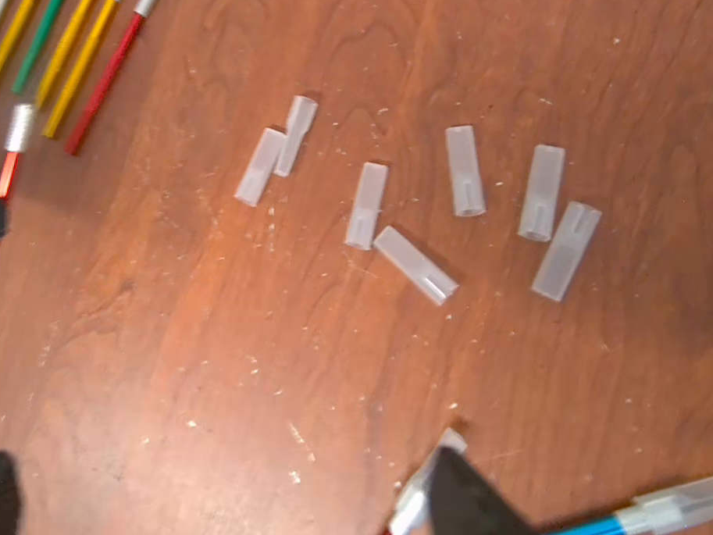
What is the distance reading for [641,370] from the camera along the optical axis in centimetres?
26.4

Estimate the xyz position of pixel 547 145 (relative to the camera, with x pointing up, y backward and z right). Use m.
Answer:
(0.056, -0.271, 0.085)

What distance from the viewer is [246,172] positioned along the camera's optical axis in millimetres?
282

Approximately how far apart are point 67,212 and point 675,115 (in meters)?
0.31

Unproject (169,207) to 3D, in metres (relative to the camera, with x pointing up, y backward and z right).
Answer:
(0.031, -0.284, -0.107)

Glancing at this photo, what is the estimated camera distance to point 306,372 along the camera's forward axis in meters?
0.27

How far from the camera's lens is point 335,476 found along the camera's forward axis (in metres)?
0.27

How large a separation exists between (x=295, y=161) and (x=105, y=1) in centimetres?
16.6

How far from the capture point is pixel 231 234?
11.05 inches

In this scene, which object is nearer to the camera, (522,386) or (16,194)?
(522,386)

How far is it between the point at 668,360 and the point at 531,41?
0.14m

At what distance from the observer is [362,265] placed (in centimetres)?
27.5

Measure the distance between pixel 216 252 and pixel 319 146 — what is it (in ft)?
0.26

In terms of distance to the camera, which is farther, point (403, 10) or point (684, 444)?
point (403, 10)

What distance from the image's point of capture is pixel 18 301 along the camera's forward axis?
0.29 m

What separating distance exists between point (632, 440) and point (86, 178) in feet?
0.96

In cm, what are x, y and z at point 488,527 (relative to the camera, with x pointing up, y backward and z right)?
(-3.7, -9.7, 1.9)

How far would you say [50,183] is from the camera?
0.29 meters

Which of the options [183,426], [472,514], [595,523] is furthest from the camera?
[183,426]

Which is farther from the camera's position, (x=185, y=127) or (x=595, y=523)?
(x=185, y=127)

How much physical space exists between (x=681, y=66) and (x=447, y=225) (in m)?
0.12

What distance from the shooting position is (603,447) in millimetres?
262

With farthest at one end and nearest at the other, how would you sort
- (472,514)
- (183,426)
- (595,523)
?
(183,426), (595,523), (472,514)
